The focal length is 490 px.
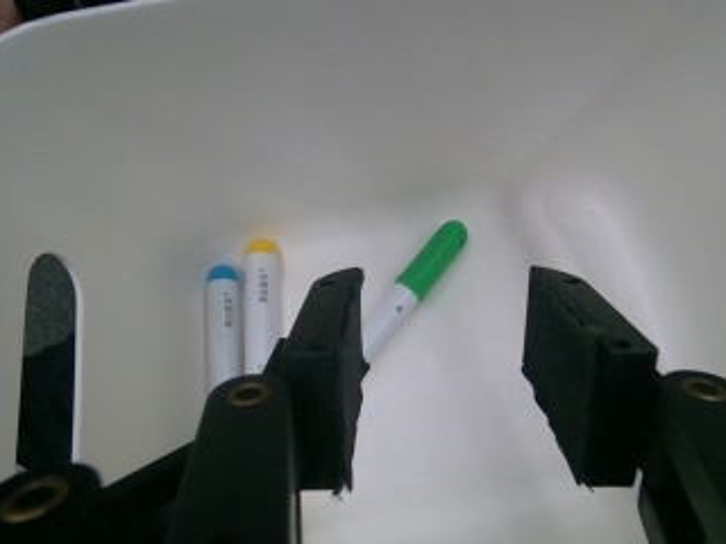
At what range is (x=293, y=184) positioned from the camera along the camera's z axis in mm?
229

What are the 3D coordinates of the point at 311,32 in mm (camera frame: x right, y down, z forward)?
(-16, -78, 162)

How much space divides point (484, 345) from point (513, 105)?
0.113 metres

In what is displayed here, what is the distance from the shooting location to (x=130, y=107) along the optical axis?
6.86 inches

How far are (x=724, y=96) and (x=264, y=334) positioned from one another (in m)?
0.214

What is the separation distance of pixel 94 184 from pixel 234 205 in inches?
2.41

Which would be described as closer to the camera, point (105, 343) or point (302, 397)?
point (302, 397)

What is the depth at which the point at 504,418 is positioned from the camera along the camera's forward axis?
8.90 inches

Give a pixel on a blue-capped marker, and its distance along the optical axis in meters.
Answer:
[225,318], 0.240 meters

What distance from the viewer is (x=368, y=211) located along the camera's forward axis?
0.834 feet

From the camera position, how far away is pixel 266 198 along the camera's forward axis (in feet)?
0.767

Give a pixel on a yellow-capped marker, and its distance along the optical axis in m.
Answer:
(262,298), 0.242 m

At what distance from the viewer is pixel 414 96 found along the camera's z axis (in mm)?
195

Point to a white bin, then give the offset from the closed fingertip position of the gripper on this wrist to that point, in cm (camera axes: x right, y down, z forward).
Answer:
(153,116), offset (-9.2, -6.4, 6.9)

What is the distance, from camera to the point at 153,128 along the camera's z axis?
18.4 cm

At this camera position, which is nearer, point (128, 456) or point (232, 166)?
point (128, 456)

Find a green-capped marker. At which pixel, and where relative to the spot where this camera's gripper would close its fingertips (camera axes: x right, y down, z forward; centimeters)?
(416,277), offset (0.9, -0.6, 13.0)

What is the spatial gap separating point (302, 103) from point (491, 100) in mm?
79

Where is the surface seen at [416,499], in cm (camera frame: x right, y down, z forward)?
(2.4, 10.3, 21.9)

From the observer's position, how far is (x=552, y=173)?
0.248m

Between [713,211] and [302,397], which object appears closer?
[302,397]
